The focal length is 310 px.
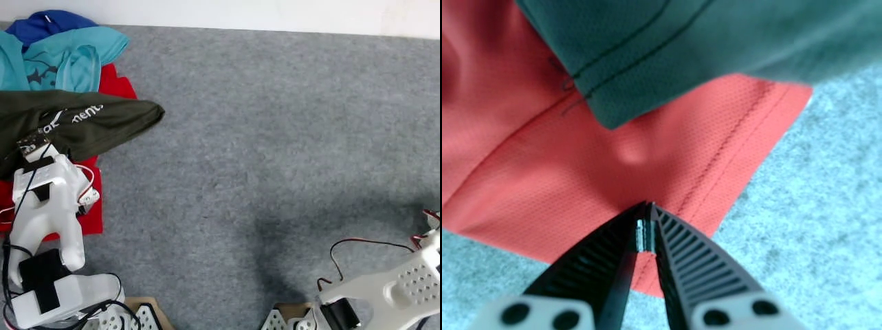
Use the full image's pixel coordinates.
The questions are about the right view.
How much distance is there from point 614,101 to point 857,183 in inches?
3.99

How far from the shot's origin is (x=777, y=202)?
0.129 meters

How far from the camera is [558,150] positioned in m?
0.116

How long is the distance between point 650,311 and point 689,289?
0.250 ft

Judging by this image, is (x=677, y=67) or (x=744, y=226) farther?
(x=744, y=226)

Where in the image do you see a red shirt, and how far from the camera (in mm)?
(546, 172), 118 mm

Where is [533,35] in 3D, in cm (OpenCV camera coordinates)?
(-4.0, -4.1, 10.2)

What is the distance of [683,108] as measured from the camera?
0.110m

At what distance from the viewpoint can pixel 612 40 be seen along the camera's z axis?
9.4cm

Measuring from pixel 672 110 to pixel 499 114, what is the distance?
60mm

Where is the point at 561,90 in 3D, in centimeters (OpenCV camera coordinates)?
(-3.3, -2.5, 11.0)

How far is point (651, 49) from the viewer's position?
94 millimetres

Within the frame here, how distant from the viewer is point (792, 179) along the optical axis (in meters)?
0.125

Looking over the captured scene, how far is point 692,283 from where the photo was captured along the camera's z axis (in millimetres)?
84

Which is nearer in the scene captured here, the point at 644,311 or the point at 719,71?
the point at 719,71

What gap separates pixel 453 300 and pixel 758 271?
142 mm

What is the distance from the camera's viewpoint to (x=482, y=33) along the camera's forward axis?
0.323ft

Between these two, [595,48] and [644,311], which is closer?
[595,48]
